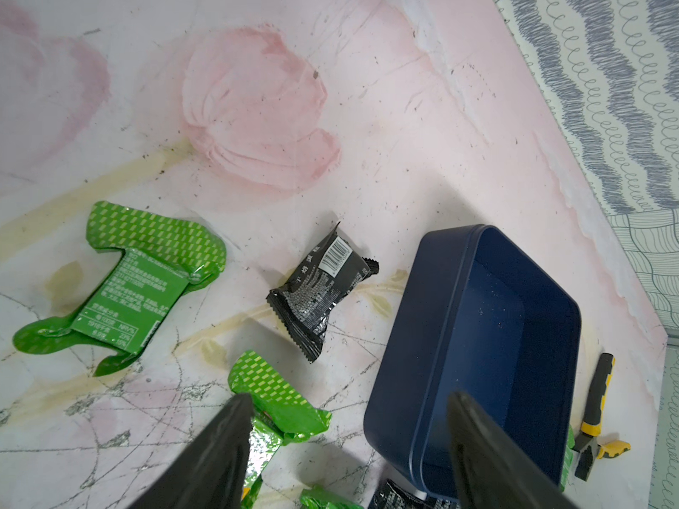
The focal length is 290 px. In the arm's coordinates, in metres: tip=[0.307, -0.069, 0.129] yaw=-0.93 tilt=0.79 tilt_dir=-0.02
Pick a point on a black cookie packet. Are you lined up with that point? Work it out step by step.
Black cookie packet: pixel (331, 268)
Where the gripper would land if lowered vertically: (261, 349)
Offset right in the picture ≈ 0.037 m
Offset up in the picture ≈ 0.048 m
Picture right, in the arm's axes = (cos(yaw), sin(yaw)) = (cos(-0.93), sin(-0.93)) = (0.598, -0.802)
Picture up, in the arm's axes = (-sin(yaw), cos(yaw)) = (0.802, 0.598)
Move = offset right × picture right + offset up × picture up = 0.037 × (0.598, -0.802) + 0.048 × (0.802, 0.598) = (0.061, -0.001) m
Target = tip + move = (0.307, -0.069) + (0.061, -0.001) = (0.368, -0.070) m
Distance to move = √(0.061² + (-0.001)²) = 0.061 m
Lined up (within 0.02 m)? 0.061 ≥ 0.02, so no
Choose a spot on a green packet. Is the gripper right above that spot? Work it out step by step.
Green packet: pixel (255, 378)
Where the gripper would land if lowered vertically: (261, 349)
Offset right in the picture ≈ -0.008 m
Offset up in the picture ≈ -0.011 m
Picture right, in the arm's axes = (cos(yaw), sin(yaw)) = (cos(-0.93), sin(-0.93)) = (0.598, -0.802)
Picture up, in the arm's axes = (-sin(yaw), cos(yaw)) = (0.802, 0.598)
Move = offset right × picture right + offset up × picture up = -0.008 × (0.598, -0.802) + (-0.011) × (0.802, 0.598) = (-0.014, 0.000) m
Target = tip + move = (0.307, -0.069) + (-0.014, 0.000) = (0.293, -0.069) m
Distance to move = √((-0.014)² + 0.000²) = 0.014 m
Lined up (within 0.02 m)? 0.014 < 0.02, so yes
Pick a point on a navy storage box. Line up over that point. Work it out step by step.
Navy storage box: pixel (484, 336)
Where the gripper would land if lowered vertically: (261, 349)
Offset right in the picture ≈ 0.234 m
Offset up in the picture ≈ -0.012 m (measured parallel to the ground, though from here the point appears above the landing spot)
Picture right, in the arm's axes = (cos(yaw), sin(yaw)) = (cos(-0.93), sin(-0.93)) = (0.598, -0.802)
Picture up, in the arm's axes = (-sin(yaw), cos(yaw)) = (0.802, 0.598)
Move = offset right × picture right + offset up × picture up = 0.234 × (0.598, -0.802) + (-0.012) × (0.802, 0.598) = (0.130, -0.195) m
Target = tip + move = (0.307, -0.069) + (0.130, -0.195) = (0.437, -0.264) m
Distance to move = √(0.130² + (-0.195)²) = 0.234 m
Already lined up (within 0.02 m)? 0.234 ≥ 0.02, so no
